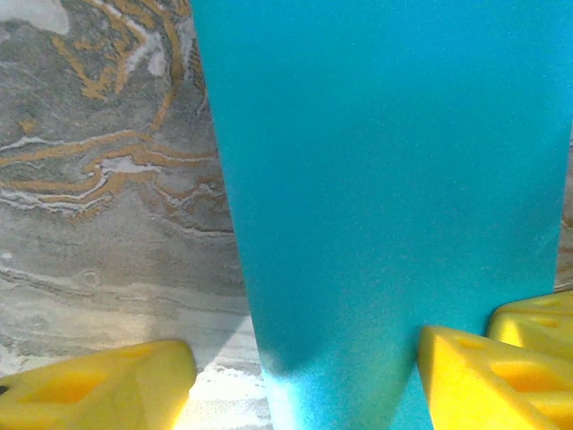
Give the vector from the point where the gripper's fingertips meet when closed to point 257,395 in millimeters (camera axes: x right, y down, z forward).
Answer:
(-11, 15, 4)

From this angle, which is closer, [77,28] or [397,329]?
[77,28]

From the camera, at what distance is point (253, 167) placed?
7.6cm

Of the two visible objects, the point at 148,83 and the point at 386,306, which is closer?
the point at 148,83

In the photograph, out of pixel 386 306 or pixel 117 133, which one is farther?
pixel 386 306

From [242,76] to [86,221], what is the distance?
46mm

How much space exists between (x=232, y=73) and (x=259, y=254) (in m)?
0.040

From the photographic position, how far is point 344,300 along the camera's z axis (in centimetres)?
8.9

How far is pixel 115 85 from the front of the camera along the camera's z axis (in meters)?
0.069

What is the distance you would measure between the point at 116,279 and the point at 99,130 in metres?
0.034

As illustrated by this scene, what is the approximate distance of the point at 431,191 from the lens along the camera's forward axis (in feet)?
0.283

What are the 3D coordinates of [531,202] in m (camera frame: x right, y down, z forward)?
(0.065, -0.003, 0.094)

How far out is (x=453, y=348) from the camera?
0.075 meters

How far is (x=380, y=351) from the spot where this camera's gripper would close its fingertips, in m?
0.023

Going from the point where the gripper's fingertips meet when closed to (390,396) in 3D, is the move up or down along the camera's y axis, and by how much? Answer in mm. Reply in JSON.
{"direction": "down", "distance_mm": 17}

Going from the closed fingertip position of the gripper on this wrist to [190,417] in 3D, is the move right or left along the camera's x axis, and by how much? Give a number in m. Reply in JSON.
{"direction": "left", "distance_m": 0.029}

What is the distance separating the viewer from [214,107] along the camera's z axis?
0.237 ft

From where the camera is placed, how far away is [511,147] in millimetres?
88

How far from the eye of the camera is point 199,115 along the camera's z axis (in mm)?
74

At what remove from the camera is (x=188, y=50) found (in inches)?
2.75

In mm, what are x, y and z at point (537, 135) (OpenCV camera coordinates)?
(63, -20, 88)

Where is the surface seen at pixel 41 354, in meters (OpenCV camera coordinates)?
(-0.059, 0.033, 0.083)

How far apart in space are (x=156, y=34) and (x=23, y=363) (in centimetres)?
8.1

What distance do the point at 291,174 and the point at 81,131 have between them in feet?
0.145

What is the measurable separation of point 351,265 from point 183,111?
5.2 centimetres
